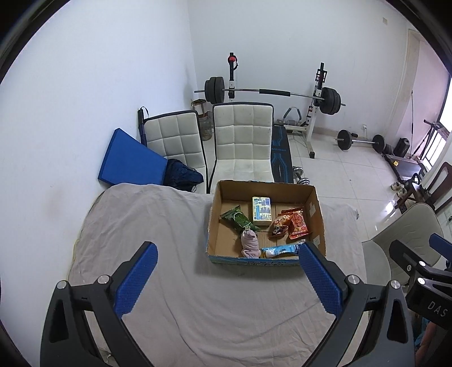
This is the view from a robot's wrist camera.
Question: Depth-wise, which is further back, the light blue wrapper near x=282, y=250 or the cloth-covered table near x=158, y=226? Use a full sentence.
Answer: Of the pair the light blue wrapper near x=282, y=250 and the cloth-covered table near x=158, y=226, the one farther out is the cloth-covered table.

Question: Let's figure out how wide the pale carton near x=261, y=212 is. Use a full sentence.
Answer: The breadth of the pale carton near x=261, y=212 is about 6.5 cm.

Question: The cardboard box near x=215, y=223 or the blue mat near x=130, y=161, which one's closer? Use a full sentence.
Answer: Between the blue mat near x=130, y=161 and the cardboard box near x=215, y=223, the lens is nearest to the cardboard box.

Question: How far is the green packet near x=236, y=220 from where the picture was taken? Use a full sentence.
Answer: In camera coordinates, the green packet near x=236, y=220 has a depth of 55.2 cm.

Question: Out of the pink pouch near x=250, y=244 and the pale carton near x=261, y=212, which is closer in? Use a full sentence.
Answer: From the camera's viewpoint, the closer of the pink pouch near x=250, y=244 and the pale carton near x=261, y=212 is the pink pouch.

